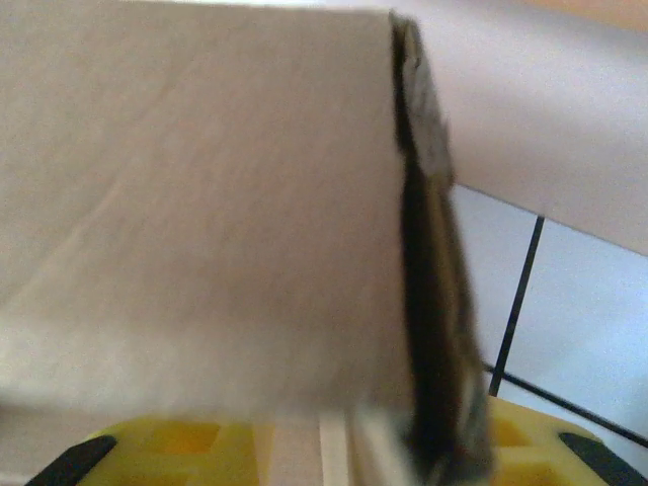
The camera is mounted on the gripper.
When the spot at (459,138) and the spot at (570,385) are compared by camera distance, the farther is the spot at (459,138).
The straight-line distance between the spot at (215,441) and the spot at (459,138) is 0.193m.
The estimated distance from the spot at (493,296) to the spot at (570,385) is 0.050m.
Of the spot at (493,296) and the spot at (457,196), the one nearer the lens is the spot at (493,296).
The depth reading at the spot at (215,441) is 0.065m.
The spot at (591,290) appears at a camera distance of 0.200m.
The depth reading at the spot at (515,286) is 0.200m.
